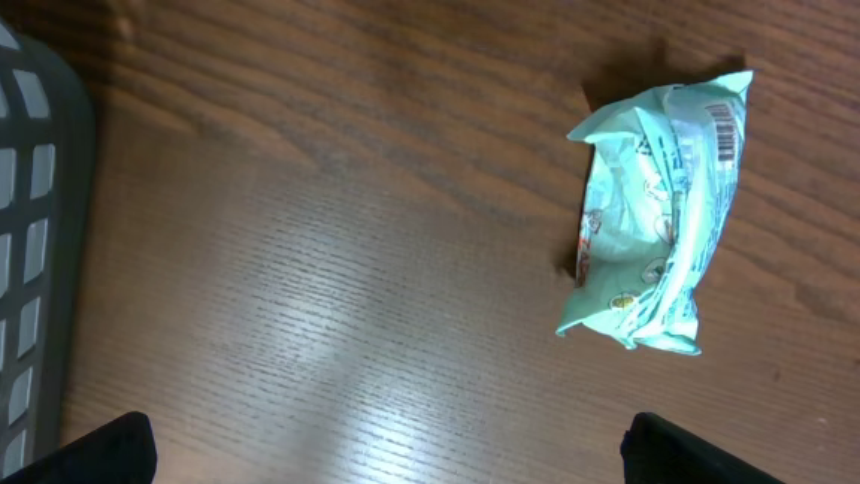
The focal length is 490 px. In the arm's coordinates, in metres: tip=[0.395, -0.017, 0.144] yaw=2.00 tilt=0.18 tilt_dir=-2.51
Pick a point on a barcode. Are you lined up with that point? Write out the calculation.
Barcode: pixel (718, 111)
Spot straight below the gripper: (395, 253)
Offset right in the image ~ 0.127 m
Offset up in the image ~ 0.068 m
Image right, in the arm's axes = (cos(yaw), sin(yaw)) = (cos(2.00), sin(2.00)) = (-0.416, 0.909)
Image up, in the arm's axes = (-sin(yaw), cos(yaw)) = (-0.909, -0.416)
Move = offset right * image right + offset up * image up = 0.127 * (-0.416, 0.909) + 0.068 * (-0.909, -0.416) = (-0.115, 0.087) m
Goal = tip + move = (0.395, -0.017) + (-0.115, 0.087) = (0.280, 0.070) m
Length of the move = sqrt((-0.115)**2 + 0.087**2) = 0.144 m
Lined up (within 0.02 m)? 0.144 >= 0.02, so no
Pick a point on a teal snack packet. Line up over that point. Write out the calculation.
Teal snack packet: pixel (666, 135)
Spot straight below the gripper: (395, 253)
Offset right in the image ~ 0.102 m
Offset up in the image ~ 0.059 m
Image right, in the arm's axes = (cos(yaw), sin(yaw)) = (cos(2.00), sin(2.00)) = (-0.416, 0.909)
Image up, in the arm's axes = (-sin(yaw), cos(yaw)) = (-0.909, -0.416)
Move = offset right * image right + offset up * image up = 0.102 * (-0.416, 0.909) + 0.059 * (-0.909, -0.416) = (-0.096, 0.068) m
Goal = tip + move = (0.395, -0.017) + (-0.096, 0.068) = (0.299, 0.051) m
Length of the move = sqrt((-0.096)**2 + 0.068**2) = 0.118 m
Already lined up (within 0.02 m)? 0.118 >= 0.02, so no
